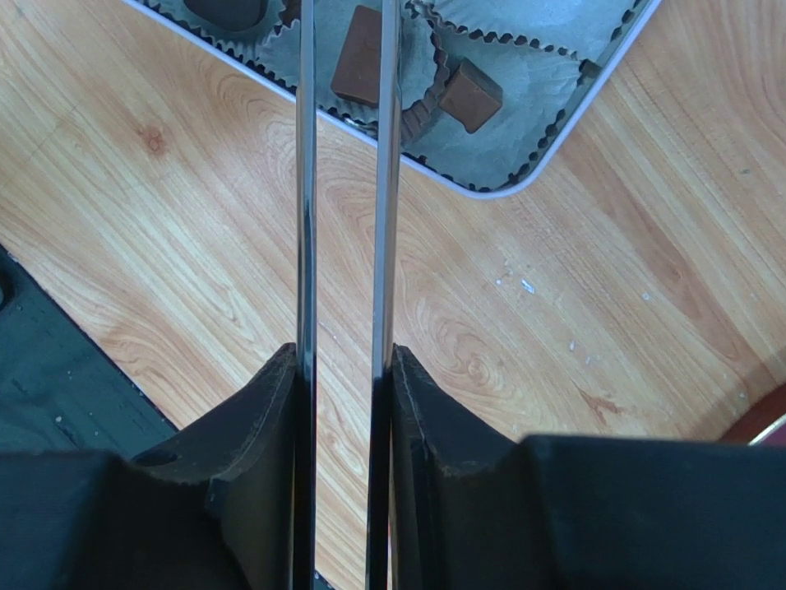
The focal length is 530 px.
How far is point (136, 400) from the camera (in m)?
0.320
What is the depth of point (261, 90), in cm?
25.0
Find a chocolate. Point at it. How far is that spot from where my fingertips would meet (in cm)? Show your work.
Where the fingertips would meet: pixel (339, 355), depth ≈ 14.9 cm
Chocolate: pixel (470, 101), depth ≈ 19.6 cm
Forward = object depth − fingertip depth = 19.6 − 14.9 = 4.7 cm
Right of the fingertips ≈ 4.8 cm
Down from the fingertips ≈ -8.8 cm
Distance = √(forward² + right² + down²) = √(4.7² + 4.8² + (-8.8)²) = 11.1 cm
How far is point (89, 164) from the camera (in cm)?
27.8
